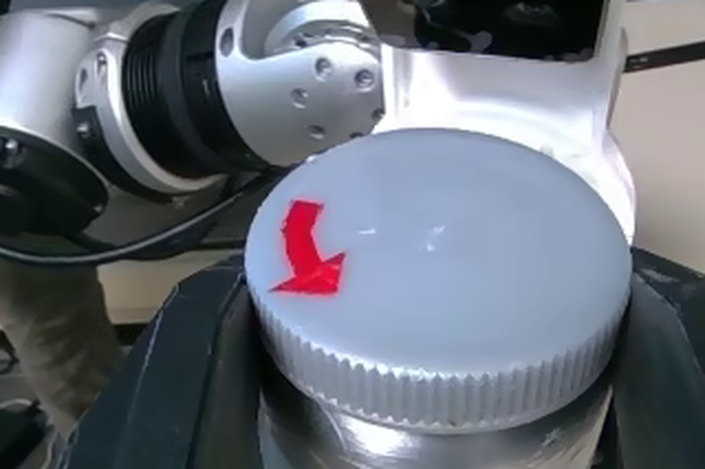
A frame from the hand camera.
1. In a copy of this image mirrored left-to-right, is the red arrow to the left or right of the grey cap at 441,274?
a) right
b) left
a
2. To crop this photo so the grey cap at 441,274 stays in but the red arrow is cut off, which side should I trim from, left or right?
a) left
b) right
a
